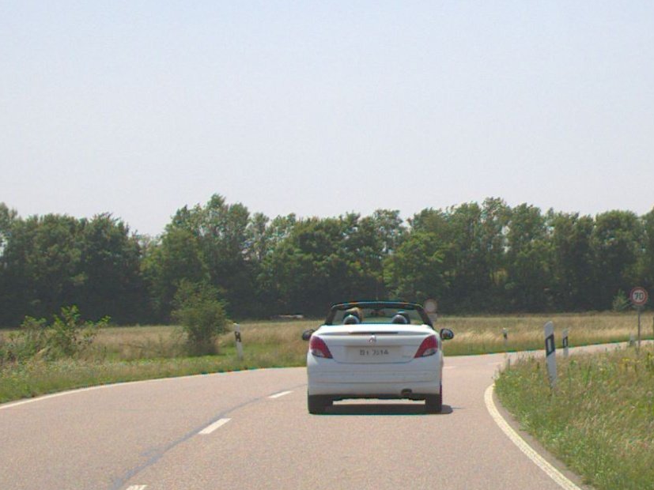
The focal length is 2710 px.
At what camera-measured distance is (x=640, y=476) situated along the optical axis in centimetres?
1904

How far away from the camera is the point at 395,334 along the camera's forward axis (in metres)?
32.6

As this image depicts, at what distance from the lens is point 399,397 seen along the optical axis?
3306 centimetres

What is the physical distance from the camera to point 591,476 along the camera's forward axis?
2150 centimetres

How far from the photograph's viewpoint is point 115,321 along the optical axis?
74.1 meters

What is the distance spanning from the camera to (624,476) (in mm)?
19902

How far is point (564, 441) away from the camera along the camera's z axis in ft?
84.8

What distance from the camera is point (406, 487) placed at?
1997 centimetres
